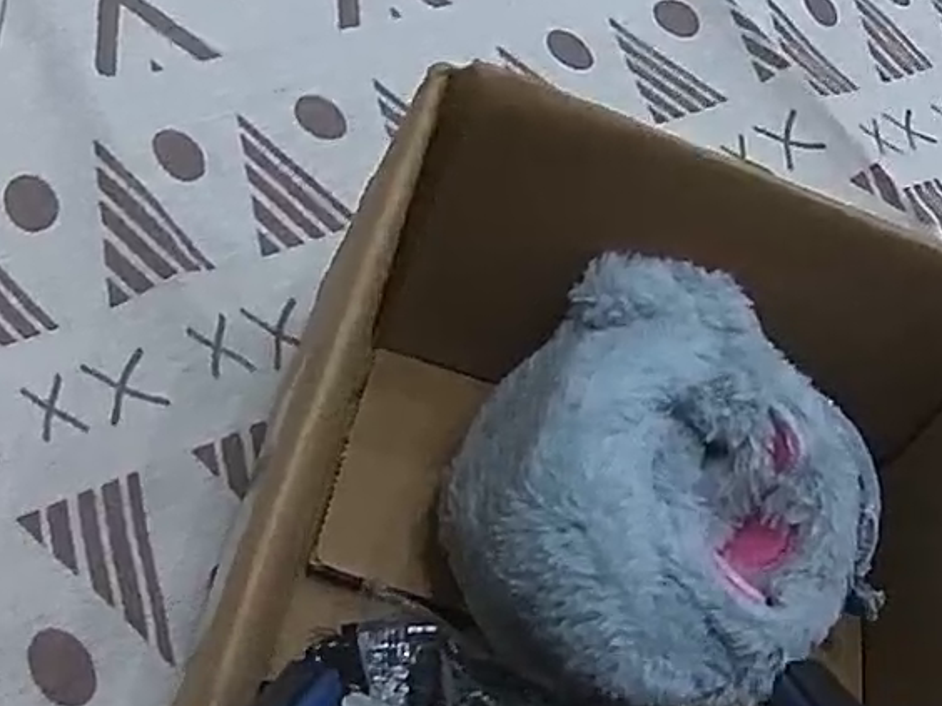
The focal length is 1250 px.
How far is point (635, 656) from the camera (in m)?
0.232
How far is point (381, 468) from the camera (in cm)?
29.9
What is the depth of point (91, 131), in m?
0.323
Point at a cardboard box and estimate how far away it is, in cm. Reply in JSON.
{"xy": [503, 186], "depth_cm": 27.6}
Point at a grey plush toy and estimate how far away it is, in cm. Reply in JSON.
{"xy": [660, 518], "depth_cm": 23.9}
